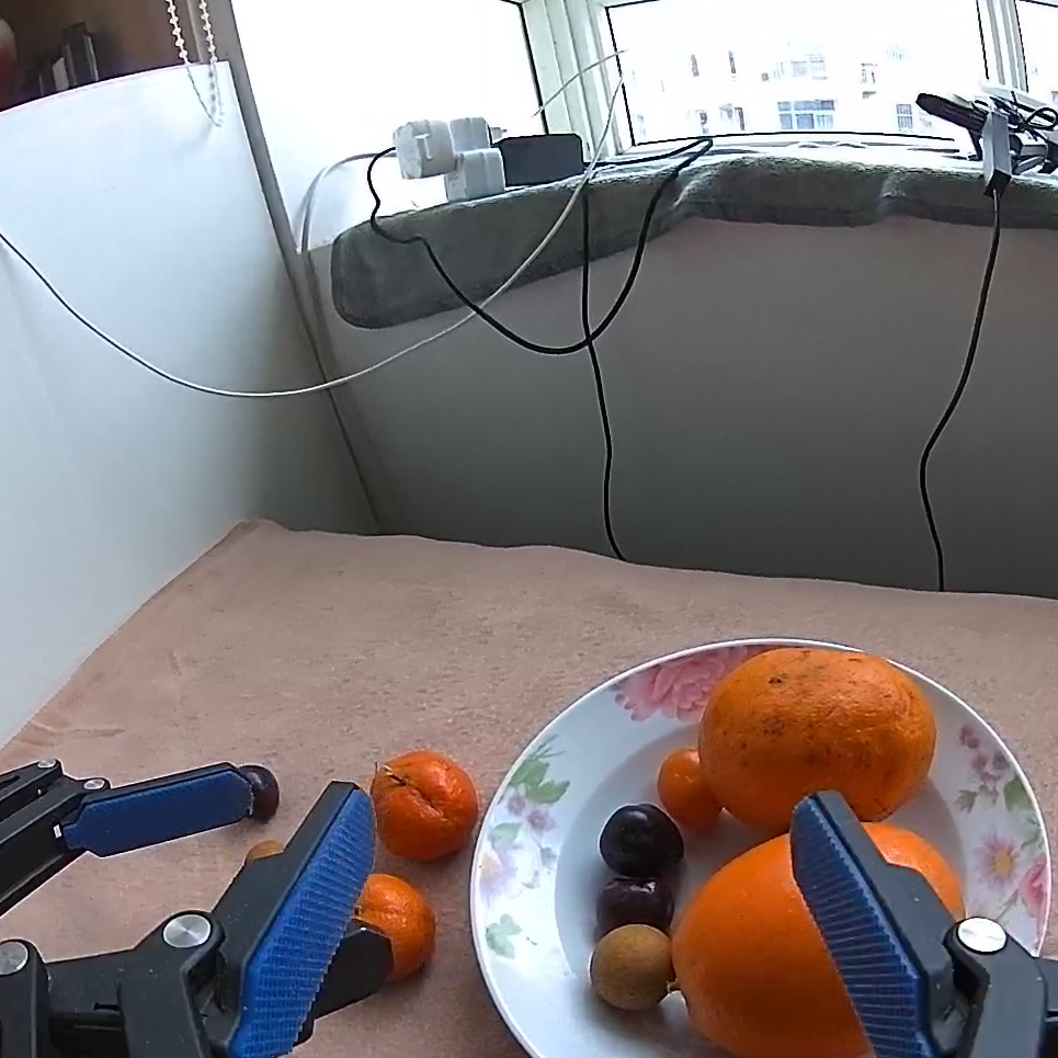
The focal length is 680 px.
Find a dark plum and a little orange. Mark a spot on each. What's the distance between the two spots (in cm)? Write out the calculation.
Dark plum: at (637, 845), depth ≈ 20.3 cm
Little orange: at (387, 905), depth ≈ 19.7 cm
Gap across the image ≈ 8.2 cm
Depth gap = 20.3 - 19.7 = 0.6 cm
Distance = √(gap across the image² + depth gap²) = √(8.2² + 0.6²) = 8.2 cm
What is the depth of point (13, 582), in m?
0.32
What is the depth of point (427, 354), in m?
0.49
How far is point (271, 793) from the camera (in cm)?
27.0
